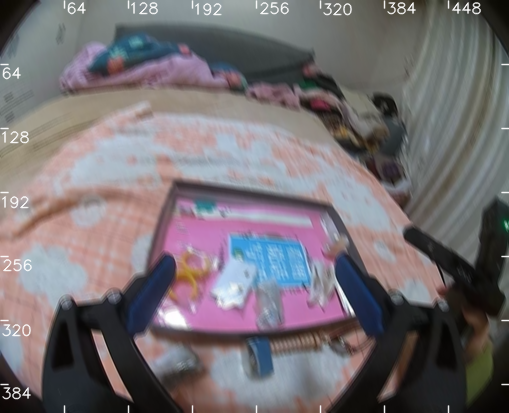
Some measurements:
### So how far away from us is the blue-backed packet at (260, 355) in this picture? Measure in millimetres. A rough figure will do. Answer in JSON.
{"value_mm": 150}

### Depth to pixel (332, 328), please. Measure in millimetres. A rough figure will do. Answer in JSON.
{"value_mm": 217}

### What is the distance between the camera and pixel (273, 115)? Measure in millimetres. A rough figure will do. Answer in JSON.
{"value_mm": 1016}

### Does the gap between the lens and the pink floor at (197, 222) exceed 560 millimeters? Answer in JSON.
{"value": false}

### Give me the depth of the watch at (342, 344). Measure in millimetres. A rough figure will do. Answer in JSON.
{"value_mm": 185}

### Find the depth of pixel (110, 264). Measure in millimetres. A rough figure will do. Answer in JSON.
{"value_mm": 195}

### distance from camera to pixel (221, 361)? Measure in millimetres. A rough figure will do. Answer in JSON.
{"value_mm": 157}

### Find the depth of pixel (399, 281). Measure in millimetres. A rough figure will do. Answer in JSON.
{"value_mm": 298}

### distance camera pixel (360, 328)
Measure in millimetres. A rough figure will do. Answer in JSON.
{"value_mm": 218}

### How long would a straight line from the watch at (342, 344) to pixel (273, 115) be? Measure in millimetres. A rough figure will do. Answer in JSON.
{"value_mm": 1071}

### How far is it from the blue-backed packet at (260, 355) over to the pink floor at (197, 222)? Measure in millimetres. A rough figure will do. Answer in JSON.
{"value_mm": 210}

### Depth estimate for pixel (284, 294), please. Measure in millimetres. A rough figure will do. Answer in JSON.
{"value_mm": 239}

